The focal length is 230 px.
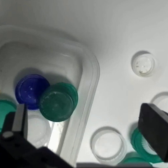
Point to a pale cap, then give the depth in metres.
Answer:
(38, 129), 0.257 metres

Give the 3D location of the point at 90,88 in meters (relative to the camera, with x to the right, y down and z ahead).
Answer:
(0.007, 0.005, 0.272)

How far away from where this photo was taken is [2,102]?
0.240 metres

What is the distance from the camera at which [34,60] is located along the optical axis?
25.5 centimetres

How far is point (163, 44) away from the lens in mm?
288

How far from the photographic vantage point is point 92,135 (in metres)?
0.277

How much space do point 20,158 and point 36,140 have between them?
0.557 ft

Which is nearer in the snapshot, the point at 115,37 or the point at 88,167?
the point at 88,167

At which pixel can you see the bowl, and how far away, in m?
[37, 51], 0.255 m

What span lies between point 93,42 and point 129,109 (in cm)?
9.1

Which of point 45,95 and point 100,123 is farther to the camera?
point 100,123

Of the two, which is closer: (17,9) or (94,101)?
(17,9)

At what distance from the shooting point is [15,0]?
0.245m

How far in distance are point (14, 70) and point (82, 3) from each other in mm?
108

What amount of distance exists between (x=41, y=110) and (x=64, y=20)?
107 mm

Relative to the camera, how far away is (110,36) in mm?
273

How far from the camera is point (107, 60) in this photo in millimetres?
274

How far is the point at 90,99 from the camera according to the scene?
0.273m

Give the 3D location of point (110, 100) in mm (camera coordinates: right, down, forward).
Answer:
(30, 19, 278)
